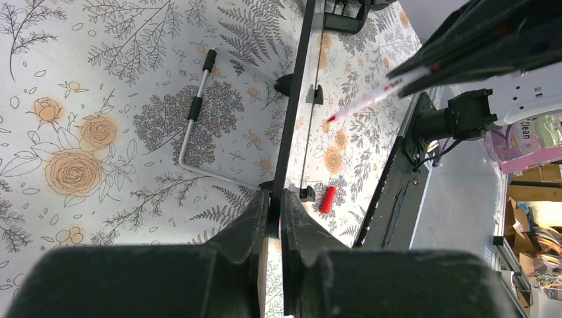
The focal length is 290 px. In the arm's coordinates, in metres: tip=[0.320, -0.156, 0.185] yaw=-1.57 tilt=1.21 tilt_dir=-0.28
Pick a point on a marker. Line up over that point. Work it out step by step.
Marker: pixel (403, 81)
Where the gripper would land: (175, 214)
Offset right in the picture ~ 0.087 m
Offset up in the picture ~ 0.086 m
Picture right, in the arm's axes = (cos(yaw), sin(yaw)) = (cos(-1.57), sin(-1.57)) = (0.001, -1.000)
Picture up, in the arm's axes = (-sin(yaw), cos(yaw)) = (1.000, 0.001)
Move = offset right * picture right + offset up * picture up = 0.087 * (0.001, -1.000) + 0.086 * (1.000, 0.001) = (0.086, -0.087) m
New position = tip + move = (0.320, -0.156) + (0.086, -0.087) = (0.406, -0.243) m
Distance to move = sqrt(0.086**2 + (-0.087)**2) = 0.122 m
Already lined up (within 0.02 m)? 0.122 >= 0.02, so no
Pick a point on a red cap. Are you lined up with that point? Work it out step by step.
Red cap: pixel (331, 192)
Where the gripper would land: (175, 214)
Offset right in the picture ~ 0.218 m
Offset up in the picture ~ 0.042 m
Picture right, in the arm's axes = (cos(yaw), sin(yaw)) = (cos(-1.57), sin(-1.57)) = (0.001, -1.000)
Picture up, in the arm's axes = (-sin(yaw), cos(yaw)) = (1.000, 0.001)
Move = offset right * picture right + offset up * picture up = 0.218 * (0.001, -1.000) + 0.042 * (1.000, 0.001) = (0.042, -0.218) m
New position = tip + move = (0.320, -0.156) + (0.042, -0.218) = (0.362, -0.374) m
Distance to move = sqrt(0.042**2 + (-0.218)**2) = 0.222 m
Lined up (within 0.02 m)? 0.222 >= 0.02, so no
